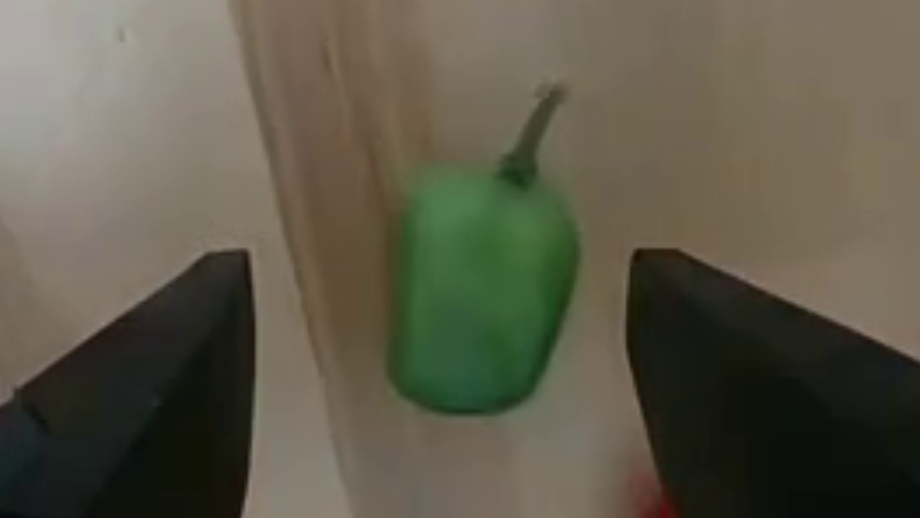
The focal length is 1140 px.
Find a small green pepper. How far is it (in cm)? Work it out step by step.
Position in the image: (480, 285)
Opposite edges: (397, 243), (578, 254)
Apparent size = √((578 − 397)² + (254 − 243)²) = 181 px
Actual size ≈ 2.3 cm
Distance from the camera = focal length × actual size ÷ apparent size = 1140 × 2.3 ÷ 181 = 14.5 cm
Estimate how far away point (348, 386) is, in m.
0.162
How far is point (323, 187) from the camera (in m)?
0.161
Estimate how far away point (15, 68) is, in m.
0.156
